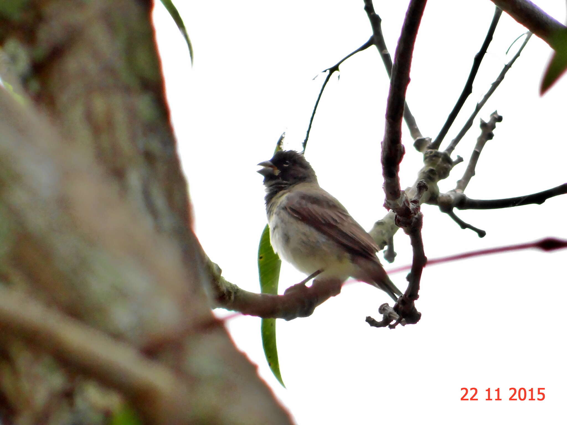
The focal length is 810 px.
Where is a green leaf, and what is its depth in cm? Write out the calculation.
Position in the image: (270, 288)
Opposite edges: (266, 225), (281, 385)
Size in the image = sqrt((281 - 266)**2 + (385 - 225)**2) = 161 px
Real size ~ 8.1 cm
Depth = focal length * real size / size in the image = 810 * 8.1 / 161 = 40.8 cm
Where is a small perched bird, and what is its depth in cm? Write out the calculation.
Position in the image: (317, 227)
Opposite edges: (261, 162), (395, 300)
Size in the image = sqrt((395 - 261)**2 + (300 - 162)**2) = 192 px
Real size ~ 11.0 cm
Depth = focal length * real size / size in the image = 810 * 11.0 / 192 = 46.4 cm
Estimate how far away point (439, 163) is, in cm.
39.7
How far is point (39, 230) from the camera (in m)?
0.187
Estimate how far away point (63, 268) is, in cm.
18.7
